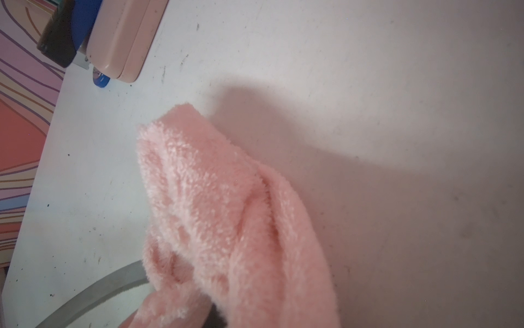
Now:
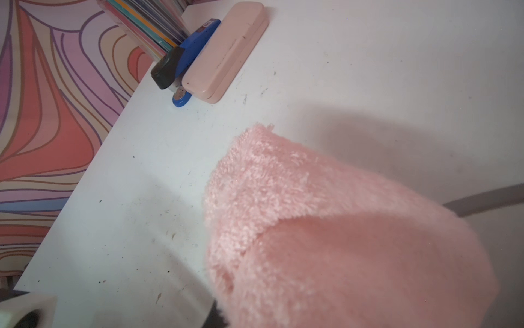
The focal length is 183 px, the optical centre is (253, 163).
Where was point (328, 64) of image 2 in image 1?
[268, 1]
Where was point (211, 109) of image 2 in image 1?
[130, 91]
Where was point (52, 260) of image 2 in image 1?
[23, 261]
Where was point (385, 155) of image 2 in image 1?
[336, 184]
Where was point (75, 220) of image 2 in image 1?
[34, 223]
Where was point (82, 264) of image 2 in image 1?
[40, 272]
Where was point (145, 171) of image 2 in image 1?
[77, 173]
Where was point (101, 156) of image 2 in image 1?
[46, 150]
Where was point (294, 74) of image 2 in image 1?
[221, 26]
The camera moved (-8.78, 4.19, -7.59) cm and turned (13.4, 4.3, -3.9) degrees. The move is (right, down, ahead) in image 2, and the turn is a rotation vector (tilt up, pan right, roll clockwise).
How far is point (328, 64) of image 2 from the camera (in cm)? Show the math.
In image 1: (268, 1)
Lens distortion: small, but non-square pixels can throw off triangulation
Depth ≈ 22.9 cm
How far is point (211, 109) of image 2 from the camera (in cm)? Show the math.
In image 1: (130, 91)
Lens distortion: small
Without the rotation = (130, 91) rotated by (-13.4, -4.3, 3.9) degrees = (122, 126)
Parallax in x = 122 - 211 = -89 px
Pixels from centre = 122 - 253 = -131 px
Depth = (focal length · move right - pixels from centre · move ahead) / parallax = (183 · (-8.78) - (-131) · (-7.59)) / (-89) = (-1606.74 - 994.29) / (-89) = -2601.03 / (-89) = 29.2 cm
